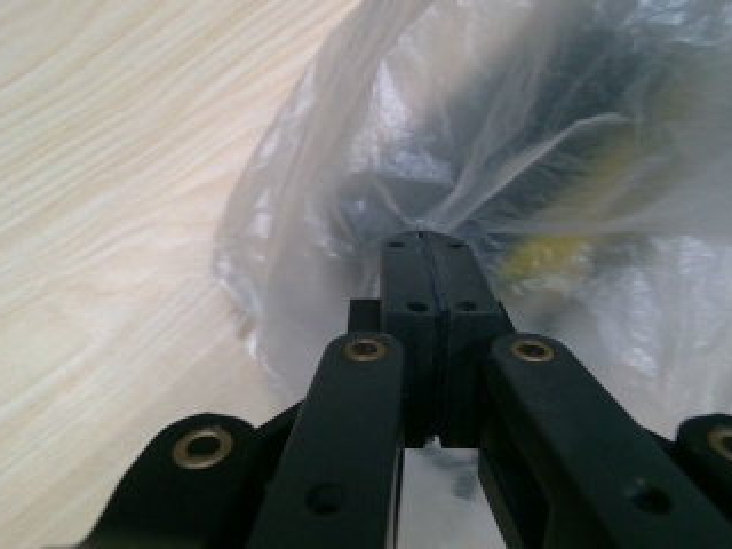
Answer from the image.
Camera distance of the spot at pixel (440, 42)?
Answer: From where the picture was taken, the spot at pixel (440, 42) is about 20.7 centimetres away.
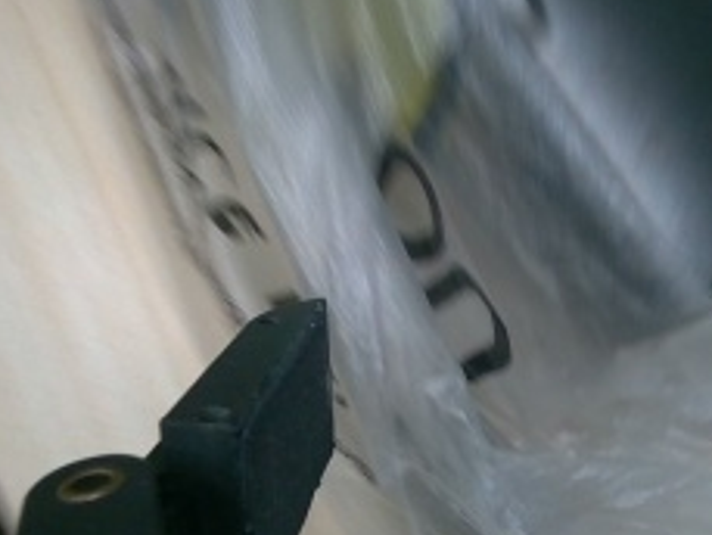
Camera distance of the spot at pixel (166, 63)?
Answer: From where the picture was taken, the spot at pixel (166, 63) is about 18.8 centimetres away.
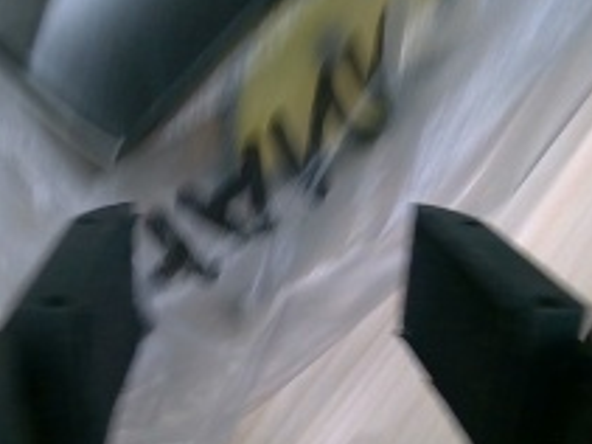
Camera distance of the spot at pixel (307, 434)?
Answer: From where the picture was taken, the spot at pixel (307, 434) is about 18.1 centimetres away.
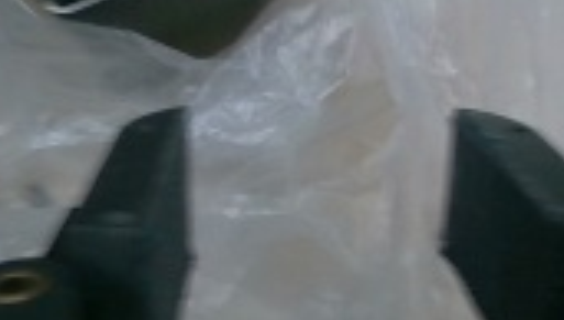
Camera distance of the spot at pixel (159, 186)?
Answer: From where the picture was taken, the spot at pixel (159, 186) is about 8.2 centimetres away.
